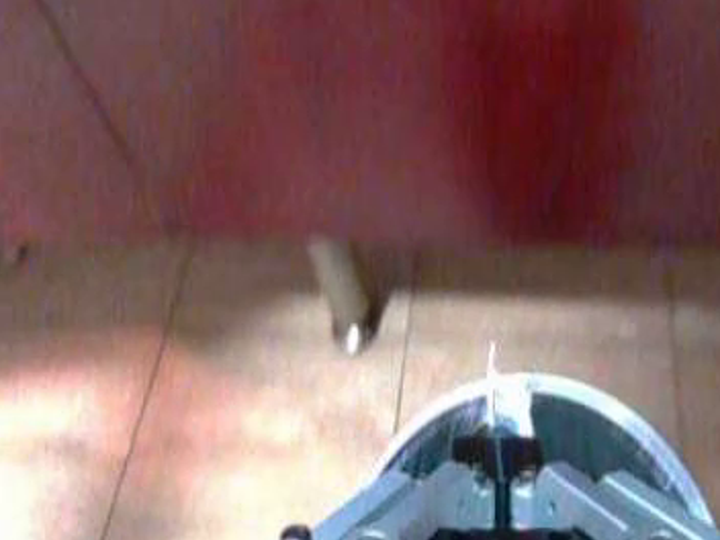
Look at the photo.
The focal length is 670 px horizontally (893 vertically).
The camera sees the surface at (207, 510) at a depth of 0.768 m.
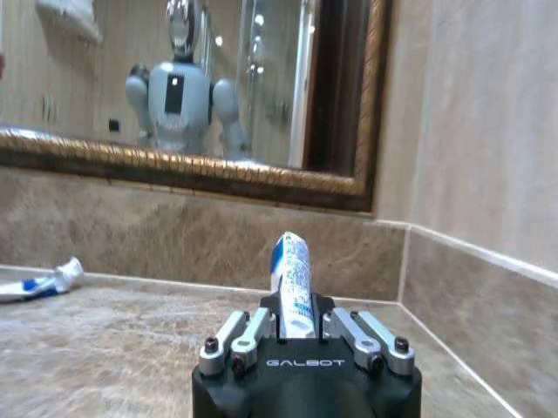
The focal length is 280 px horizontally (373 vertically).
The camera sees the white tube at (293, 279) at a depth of 0.220 m.
